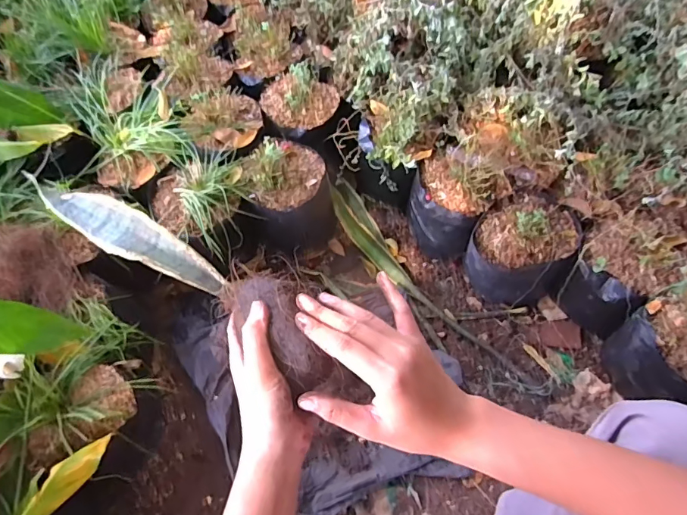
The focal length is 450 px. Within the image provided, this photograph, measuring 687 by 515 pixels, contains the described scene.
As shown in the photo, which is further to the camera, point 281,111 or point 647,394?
point 281,111

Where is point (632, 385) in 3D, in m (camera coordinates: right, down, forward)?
(0.419, 0.185, 0.648)

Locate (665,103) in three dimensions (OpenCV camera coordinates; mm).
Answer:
(522, -250, 724)

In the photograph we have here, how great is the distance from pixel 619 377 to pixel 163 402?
72.9 cm

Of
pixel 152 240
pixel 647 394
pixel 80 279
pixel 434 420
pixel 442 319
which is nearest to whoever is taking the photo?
pixel 434 420

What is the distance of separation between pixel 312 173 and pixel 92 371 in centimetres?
45.2

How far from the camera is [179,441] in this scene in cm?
74.2

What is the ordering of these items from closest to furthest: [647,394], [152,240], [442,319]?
[152,240] → [647,394] → [442,319]

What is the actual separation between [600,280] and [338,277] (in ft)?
1.46

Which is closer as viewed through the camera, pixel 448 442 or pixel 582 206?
pixel 448 442

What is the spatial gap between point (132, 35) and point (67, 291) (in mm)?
607

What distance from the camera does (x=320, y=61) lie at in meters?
0.93

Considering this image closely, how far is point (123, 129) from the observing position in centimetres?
78.9

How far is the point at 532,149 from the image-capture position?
2.462 ft

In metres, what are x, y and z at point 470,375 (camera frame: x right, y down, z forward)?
(0.218, 0.202, 0.764)

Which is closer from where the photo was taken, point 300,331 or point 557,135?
point 300,331

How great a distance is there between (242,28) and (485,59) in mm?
542

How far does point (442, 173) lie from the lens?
0.76 metres

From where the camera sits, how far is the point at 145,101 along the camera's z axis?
0.82 meters

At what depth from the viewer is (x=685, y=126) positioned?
67.0 centimetres

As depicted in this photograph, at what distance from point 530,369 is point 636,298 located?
0.663 ft

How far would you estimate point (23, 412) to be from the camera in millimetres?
578

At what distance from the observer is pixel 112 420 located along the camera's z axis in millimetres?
610
